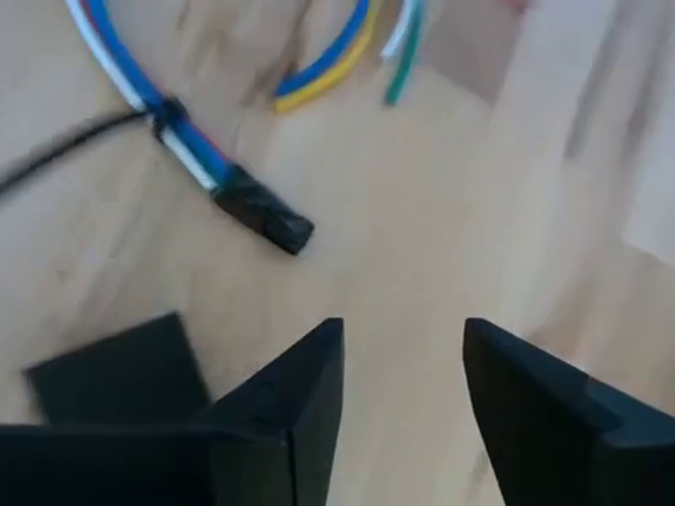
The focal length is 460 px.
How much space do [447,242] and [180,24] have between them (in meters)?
0.15

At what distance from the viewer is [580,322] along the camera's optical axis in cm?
22.5

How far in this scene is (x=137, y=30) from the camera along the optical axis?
0.18m

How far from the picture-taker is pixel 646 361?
9.24 inches

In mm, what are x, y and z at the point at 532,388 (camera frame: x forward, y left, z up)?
(68, -30, -21)

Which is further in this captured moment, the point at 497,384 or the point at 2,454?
the point at 497,384

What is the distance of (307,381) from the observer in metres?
0.07

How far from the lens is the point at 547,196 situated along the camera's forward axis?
0.23 m

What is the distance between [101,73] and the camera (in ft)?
0.57

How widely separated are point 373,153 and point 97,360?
5.35 inches

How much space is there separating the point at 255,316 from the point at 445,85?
0.14 meters

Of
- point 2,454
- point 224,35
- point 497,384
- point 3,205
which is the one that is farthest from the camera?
point 224,35

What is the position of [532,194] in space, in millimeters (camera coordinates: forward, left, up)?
(225, -97, 29)

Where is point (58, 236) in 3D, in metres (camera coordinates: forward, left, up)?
(0.163, 0.099, 0.006)

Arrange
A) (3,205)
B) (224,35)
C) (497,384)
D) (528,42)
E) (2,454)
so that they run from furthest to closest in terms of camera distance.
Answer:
(528,42)
(224,35)
(3,205)
(497,384)
(2,454)

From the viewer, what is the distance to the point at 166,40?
18.2 centimetres

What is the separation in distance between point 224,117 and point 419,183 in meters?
0.09

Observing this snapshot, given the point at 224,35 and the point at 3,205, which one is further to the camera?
the point at 224,35

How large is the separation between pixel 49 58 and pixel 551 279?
0.23m

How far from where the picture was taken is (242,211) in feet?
0.58

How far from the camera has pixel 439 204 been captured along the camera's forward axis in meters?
0.21

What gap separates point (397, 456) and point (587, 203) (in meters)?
0.16

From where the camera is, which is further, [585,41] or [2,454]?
[585,41]
